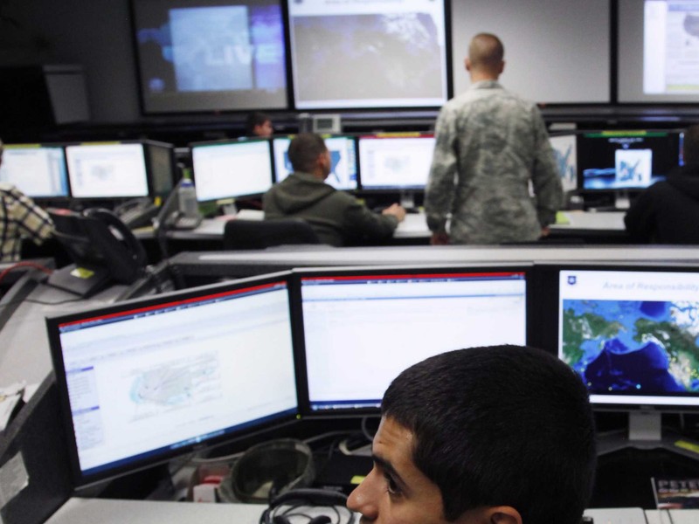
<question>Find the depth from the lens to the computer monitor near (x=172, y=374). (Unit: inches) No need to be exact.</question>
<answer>93 in</answer>
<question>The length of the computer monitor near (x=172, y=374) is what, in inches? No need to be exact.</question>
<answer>18 in</answer>
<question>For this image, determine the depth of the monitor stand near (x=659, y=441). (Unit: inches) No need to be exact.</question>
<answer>103 in</answer>
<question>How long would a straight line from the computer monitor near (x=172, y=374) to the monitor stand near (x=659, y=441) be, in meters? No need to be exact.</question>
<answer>1.02 m</answer>
